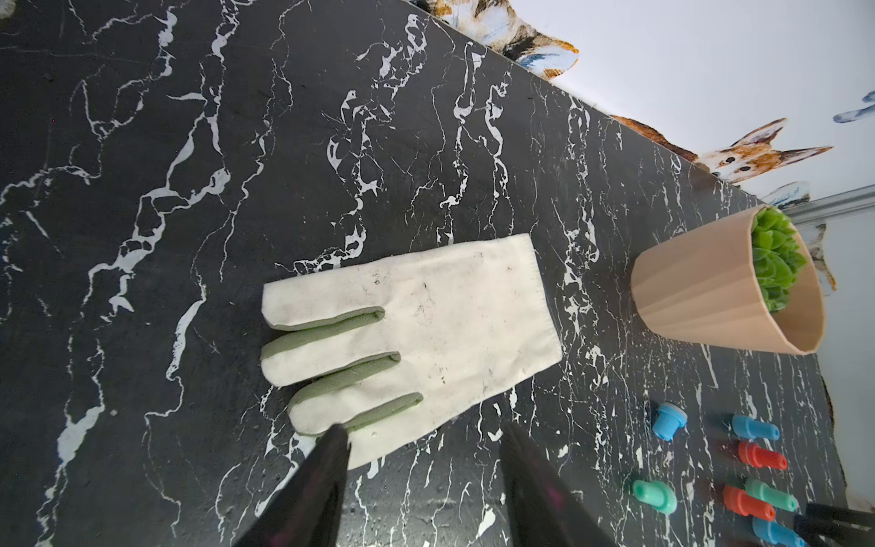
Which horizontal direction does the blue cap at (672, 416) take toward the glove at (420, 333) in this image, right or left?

left

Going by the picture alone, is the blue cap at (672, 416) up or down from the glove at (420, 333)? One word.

down

